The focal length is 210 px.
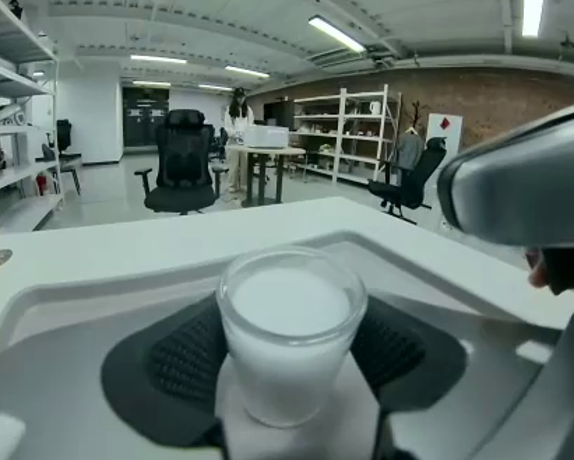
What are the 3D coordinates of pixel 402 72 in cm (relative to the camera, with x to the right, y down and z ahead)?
(170.6, -222.2, 226.0)

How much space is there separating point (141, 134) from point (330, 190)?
4.342 meters

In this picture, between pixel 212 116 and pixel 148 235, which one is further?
pixel 212 116

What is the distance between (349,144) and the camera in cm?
324.8

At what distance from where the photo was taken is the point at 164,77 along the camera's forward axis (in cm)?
342.8

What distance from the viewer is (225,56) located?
3.005 meters

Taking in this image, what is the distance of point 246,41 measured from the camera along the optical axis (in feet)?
7.090

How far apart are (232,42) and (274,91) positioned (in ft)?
5.567

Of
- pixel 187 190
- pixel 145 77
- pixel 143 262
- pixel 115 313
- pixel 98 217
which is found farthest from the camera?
pixel 145 77

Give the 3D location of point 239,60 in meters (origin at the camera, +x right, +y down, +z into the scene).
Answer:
(-0.944, -3.201, 3.174)

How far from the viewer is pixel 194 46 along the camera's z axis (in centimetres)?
252.8

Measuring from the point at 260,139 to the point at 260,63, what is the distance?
296.4 centimetres

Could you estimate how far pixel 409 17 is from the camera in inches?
52.46

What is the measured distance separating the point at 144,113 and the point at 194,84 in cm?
133.4

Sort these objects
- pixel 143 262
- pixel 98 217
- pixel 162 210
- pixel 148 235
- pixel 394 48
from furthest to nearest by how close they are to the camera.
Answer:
pixel 394 48 → pixel 98 217 → pixel 162 210 → pixel 148 235 → pixel 143 262

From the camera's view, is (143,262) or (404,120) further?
(404,120)

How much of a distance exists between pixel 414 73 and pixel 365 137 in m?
1.211

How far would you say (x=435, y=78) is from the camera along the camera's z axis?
6.542 ft

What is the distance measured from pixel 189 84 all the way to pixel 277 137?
3746mm

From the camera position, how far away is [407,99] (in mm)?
2376

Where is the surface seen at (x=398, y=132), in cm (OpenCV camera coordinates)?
(165.3, -138.5, 262.7)

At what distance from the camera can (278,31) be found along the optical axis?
2067 millimetres

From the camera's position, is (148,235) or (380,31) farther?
(380,31)
